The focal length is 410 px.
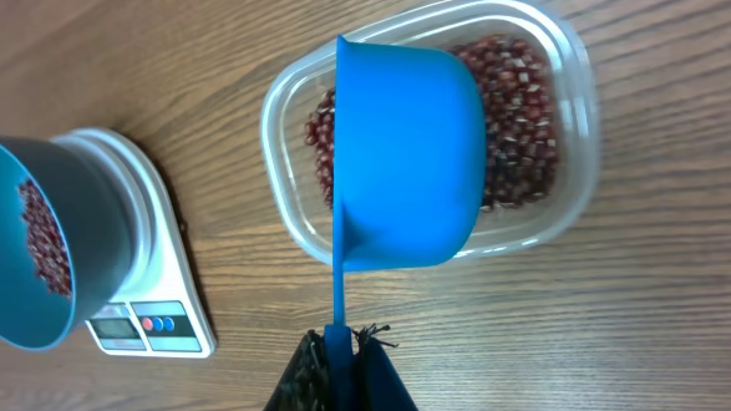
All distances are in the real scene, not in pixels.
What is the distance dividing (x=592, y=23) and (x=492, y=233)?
0.422ft

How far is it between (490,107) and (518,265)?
109mm

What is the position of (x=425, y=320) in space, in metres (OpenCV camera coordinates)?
(0.043, 0.083, 0.293)

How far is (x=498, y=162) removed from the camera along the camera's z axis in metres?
0.215

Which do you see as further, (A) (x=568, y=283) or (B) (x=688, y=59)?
(A) (x=568, y=283)

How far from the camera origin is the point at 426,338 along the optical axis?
11.63 inches

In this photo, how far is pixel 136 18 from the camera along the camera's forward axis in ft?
1.057

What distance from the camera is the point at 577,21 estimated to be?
22.2 centimetres

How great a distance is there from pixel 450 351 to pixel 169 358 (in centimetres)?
28.5

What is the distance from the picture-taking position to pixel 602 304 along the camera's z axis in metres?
0.249

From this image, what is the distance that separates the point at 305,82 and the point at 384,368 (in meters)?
0.172

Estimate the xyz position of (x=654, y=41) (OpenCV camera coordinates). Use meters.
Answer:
(0.150, -0.085, 0.213)

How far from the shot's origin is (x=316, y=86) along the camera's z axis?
0.726 ft

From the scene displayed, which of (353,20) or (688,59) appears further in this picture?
(353,20)

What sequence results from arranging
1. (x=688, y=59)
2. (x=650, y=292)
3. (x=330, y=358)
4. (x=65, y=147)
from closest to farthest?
(x=330, y=358)
(x=688, y=59)
(x=650, y=292)
(x=65, y=147)

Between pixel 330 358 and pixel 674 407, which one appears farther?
pixel 674 407

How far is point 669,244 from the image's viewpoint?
0.231m

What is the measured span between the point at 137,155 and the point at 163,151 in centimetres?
2.1

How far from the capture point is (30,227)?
347mm

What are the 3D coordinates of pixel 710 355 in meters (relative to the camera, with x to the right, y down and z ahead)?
(0.198, 0.086, 0.236)

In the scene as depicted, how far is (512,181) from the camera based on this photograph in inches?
8.32

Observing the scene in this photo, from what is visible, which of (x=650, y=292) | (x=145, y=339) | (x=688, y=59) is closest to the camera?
(x=688, y=59)

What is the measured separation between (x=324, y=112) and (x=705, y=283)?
236 mm
